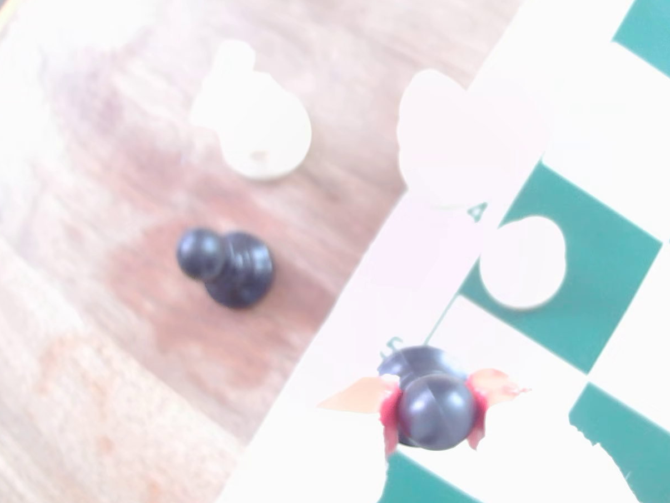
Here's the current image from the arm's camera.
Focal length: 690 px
**From this vantage point, how far off is the surface at (84, 181) in cm? Roughly is fine.**
Roughly 18 cm

**camera to the surface at (525, 37) distance pls
(in cm) Roughly is fine.**
Roughly 16 cm

**Camera-to-surface at (427, 327) range in cm? Roughly is fine.**
Roughly 16 cm

**What is the distance between the camera and the surface at (463, 457) in cm? Roughly is fine.**
Roughly 15 cm

